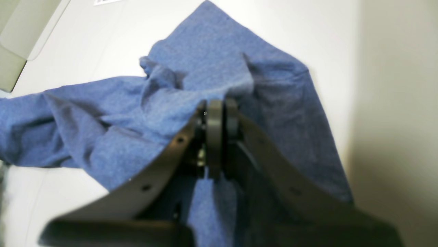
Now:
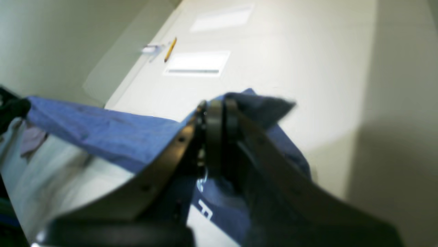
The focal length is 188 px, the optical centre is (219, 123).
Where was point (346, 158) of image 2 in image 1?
[351, 42]
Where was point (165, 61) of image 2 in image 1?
out of view
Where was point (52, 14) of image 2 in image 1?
out of view
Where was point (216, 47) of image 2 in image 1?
out of view
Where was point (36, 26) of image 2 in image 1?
out of view
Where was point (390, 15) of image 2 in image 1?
out of view
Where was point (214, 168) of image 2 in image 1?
on the gripper
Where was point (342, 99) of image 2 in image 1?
out of view
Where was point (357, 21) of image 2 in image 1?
out of view
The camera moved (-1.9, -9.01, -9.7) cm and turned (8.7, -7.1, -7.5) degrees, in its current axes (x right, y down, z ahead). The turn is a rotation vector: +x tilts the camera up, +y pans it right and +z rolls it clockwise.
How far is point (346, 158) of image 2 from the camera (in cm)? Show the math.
Match in image 1: (351, 42)
Lens distortion: small
With the camera's turn undone = (351, 42) rotated by (-8.7, 7.1, 7.5) degrees = (390, 87)
Disparity in y = 87 − 158 = -71 px
Pixels from centre = 87 − 123 = -36 px
Depth = (focal length × move down − pixels from centre × move ahead) / disparity = (188 × (-9.01) − (-36) × (-9.7)) / (-71) = (-1693.88 − 349.2) / (-71) = -2043.08 / (-71) = 28.8 cm
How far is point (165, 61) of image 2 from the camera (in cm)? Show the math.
Match in image 1: out of view, so can't triangulate
Estimated depth ≈ 64.0 cm
